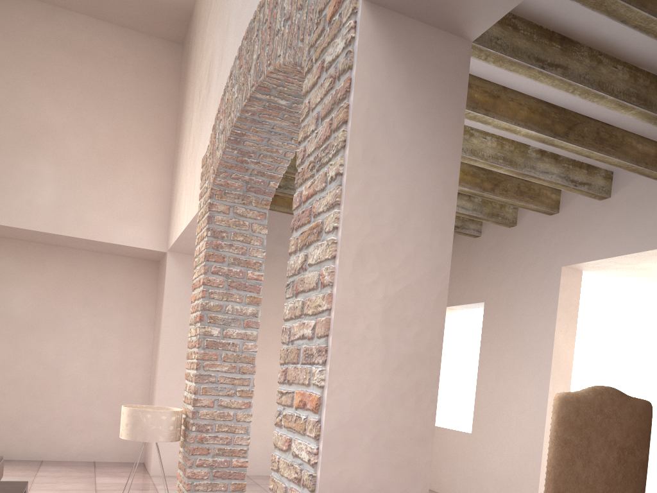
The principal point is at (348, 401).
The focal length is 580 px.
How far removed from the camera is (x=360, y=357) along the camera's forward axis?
68.8 inches

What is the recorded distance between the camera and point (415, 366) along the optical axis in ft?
6.00

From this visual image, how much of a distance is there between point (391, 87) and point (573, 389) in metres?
7.51

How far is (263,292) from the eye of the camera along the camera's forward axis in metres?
6.24

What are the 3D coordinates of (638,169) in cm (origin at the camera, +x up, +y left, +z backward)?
(154, -193, -387)

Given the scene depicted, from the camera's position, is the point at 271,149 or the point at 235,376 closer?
the point at 271,149

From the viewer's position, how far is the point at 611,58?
2.95 meters

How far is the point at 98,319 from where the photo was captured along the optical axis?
6.22m

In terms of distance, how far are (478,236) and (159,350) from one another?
343 centimetres

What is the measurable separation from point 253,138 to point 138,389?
389 cm

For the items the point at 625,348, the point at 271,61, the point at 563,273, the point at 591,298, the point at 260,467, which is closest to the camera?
the point at 271,61

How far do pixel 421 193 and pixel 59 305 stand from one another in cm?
537

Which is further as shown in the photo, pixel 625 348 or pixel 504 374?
pixel 625 348

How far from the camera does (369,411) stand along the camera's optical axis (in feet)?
5.82

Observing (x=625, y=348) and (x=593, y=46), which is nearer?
(x=593, y=46)

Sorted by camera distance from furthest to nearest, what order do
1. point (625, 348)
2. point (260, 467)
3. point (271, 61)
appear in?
1. point (625, 348)
2. point (260, 467)
3. point (271, 61)

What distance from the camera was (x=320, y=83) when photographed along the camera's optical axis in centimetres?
192

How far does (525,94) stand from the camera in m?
3.40

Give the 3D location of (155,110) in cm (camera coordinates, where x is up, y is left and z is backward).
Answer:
(284, 188, -566)

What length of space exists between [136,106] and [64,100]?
0.63 metres

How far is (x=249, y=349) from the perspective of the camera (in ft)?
12.7

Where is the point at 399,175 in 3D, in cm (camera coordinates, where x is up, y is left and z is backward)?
(68, -15, -176)

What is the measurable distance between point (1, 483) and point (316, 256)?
269 cm
